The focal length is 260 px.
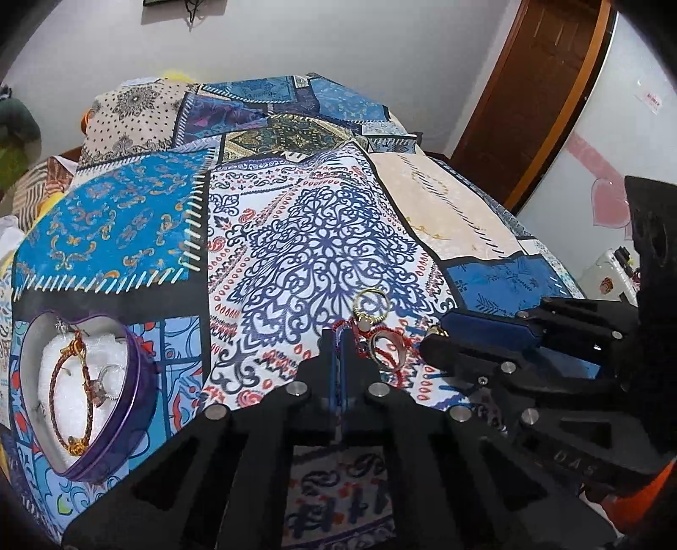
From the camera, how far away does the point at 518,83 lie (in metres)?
1.12

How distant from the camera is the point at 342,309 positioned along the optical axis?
0.419 ft

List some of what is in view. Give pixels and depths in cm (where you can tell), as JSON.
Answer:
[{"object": "purple heart-shaped tin", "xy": [127, 427]}, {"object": "red cord bracelet", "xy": [345, 324]}, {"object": "braided bracelet", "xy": [70, 396]}, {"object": "gold ring", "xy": [371, 303]}, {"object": "wider band ring", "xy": [387, 349]}, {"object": "patchwork bedspread", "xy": [313, 237], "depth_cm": 15.2}]

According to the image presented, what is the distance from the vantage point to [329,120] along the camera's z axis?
49.3cm

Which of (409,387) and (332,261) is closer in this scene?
(409,387)

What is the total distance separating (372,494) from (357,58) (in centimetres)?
167.2

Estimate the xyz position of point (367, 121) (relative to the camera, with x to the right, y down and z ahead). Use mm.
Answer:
(69, -374, 562)

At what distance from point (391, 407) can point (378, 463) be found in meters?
0.03

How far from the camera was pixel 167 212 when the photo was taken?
0.599 ft

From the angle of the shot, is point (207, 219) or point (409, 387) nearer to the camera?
point (409, 387)

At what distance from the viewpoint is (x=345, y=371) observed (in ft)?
0.30

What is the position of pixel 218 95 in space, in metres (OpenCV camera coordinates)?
(-0.284, -0.417, 0.460)

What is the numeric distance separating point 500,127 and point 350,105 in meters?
1.52

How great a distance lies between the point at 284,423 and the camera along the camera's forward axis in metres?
0.07

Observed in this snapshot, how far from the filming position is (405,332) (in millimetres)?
129

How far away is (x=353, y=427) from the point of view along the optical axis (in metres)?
0.07

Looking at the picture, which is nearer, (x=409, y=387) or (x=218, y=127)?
(x=409, y=387)

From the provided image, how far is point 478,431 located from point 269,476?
57 mm
